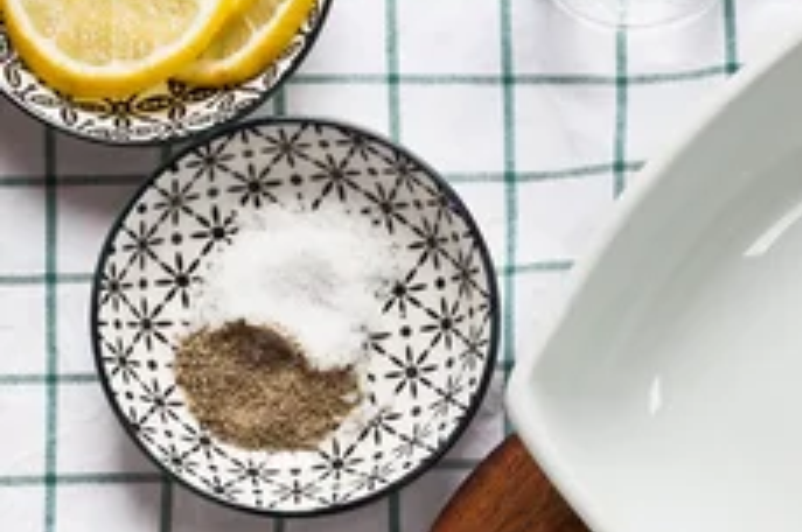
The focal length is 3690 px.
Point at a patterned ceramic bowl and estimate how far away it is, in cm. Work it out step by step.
Pixel: (397, 355)
Opposite edges: (99, 260), (495, 362)
Apparent size = √((495 - 99)² + (362 - 260)²) = 409 px
True size ≈ 9.4 cm
Distance from the camera = focal length × true size / apparent size = 3690 × 9.4 / 409 = 84.8 cm
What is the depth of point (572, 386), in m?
0.814
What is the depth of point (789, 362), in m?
0.837
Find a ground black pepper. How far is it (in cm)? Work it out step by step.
Pixel: (260, 386)
Opposite edges: (176, 358), (348, 414)
Apparent size = √((348 - 176)² + (414 - 358)²) = 181 px
True size ≈ 4.1 cm
Distance from the camera = focal length × true size / apparent size = 3690 × 4.1 / 181 = 83.6 cm
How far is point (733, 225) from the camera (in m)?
0.837
